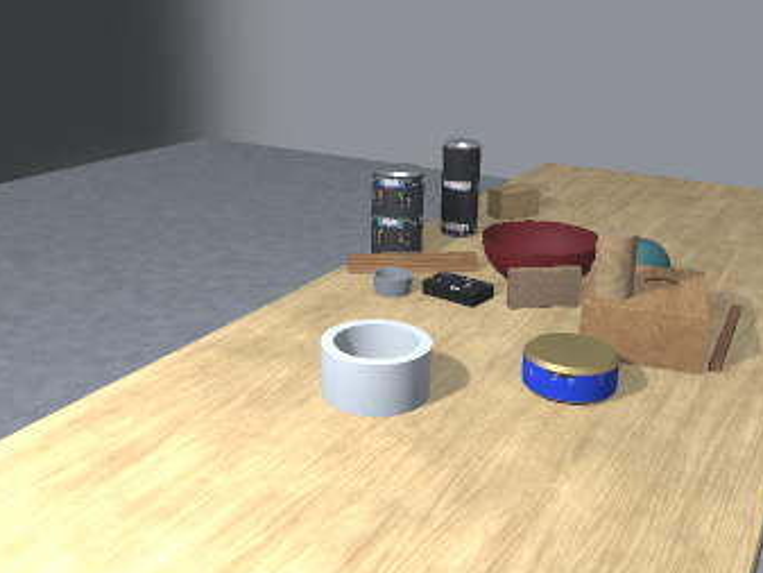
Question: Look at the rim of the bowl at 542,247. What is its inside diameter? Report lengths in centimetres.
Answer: 14 centimeters

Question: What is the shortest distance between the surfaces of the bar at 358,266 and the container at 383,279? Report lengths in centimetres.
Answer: 4 centimeters

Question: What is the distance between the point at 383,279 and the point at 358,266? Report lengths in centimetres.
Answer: 9 centimeters

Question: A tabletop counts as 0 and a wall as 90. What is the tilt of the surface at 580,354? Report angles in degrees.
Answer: 0°

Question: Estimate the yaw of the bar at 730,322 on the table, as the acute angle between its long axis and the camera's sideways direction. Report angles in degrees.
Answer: 62°

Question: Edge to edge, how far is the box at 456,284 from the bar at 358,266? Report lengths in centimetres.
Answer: 4 centimeters

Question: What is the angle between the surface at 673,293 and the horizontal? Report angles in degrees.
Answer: 4°

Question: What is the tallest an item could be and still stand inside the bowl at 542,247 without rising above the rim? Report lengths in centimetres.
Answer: 5 centimeters

